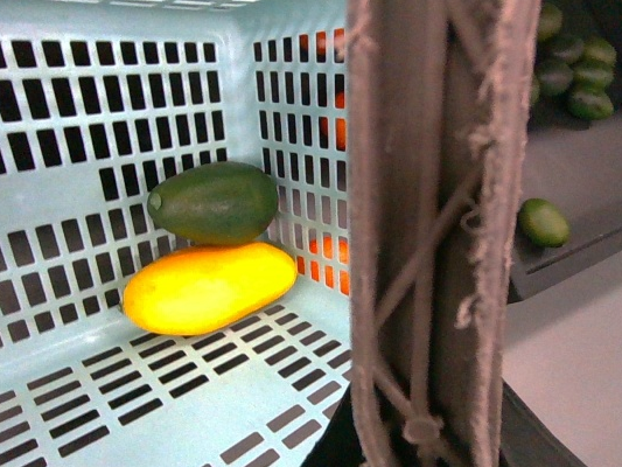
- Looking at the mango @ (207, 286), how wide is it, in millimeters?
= 55
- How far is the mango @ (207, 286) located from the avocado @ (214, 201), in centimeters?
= 5.4
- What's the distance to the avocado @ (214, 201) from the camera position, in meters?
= 0.294
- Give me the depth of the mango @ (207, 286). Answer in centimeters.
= 29.4
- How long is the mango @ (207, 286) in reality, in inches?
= 4.4
